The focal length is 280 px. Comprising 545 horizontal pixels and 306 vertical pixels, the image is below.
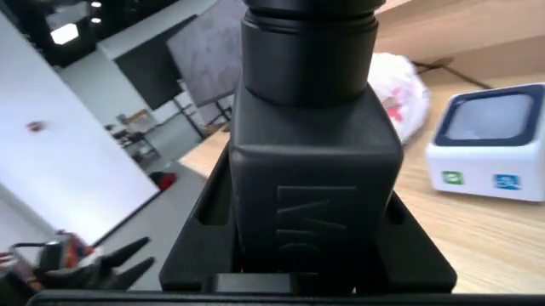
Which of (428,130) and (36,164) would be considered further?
(36,164)

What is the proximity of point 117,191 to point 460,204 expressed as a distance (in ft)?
12.798

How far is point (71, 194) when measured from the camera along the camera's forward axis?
3.377 metres

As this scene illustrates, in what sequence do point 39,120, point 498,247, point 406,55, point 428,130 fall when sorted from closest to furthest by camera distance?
point 498,247 → point 428,130 → point 406,55 → point 39,120

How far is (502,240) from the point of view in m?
0.257

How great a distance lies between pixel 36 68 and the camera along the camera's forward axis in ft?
10.214

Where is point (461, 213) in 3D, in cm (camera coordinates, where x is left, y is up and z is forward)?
(-20.5, -6.4, 29.7)

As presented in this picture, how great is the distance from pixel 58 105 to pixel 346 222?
4115mm

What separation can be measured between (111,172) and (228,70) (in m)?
3.217

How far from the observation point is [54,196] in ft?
10.790

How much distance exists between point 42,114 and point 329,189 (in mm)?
4131

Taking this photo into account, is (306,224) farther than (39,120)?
No

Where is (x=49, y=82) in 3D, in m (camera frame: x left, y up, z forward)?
(2.576, 0.838, 3.197)

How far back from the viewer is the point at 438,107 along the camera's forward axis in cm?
47.3

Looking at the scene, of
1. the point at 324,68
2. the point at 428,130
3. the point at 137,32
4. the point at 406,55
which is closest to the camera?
the point at 324,68

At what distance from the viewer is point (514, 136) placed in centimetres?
26.4

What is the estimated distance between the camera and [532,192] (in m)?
0.257

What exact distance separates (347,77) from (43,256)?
53.8cm

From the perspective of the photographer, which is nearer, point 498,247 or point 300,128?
point 300,128

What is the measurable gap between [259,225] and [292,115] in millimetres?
28

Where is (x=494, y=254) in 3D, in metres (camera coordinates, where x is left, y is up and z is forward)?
(-0.204, -0.092, 0.253)

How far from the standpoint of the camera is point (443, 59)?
1.972 ft

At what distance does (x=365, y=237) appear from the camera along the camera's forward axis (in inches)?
2.77
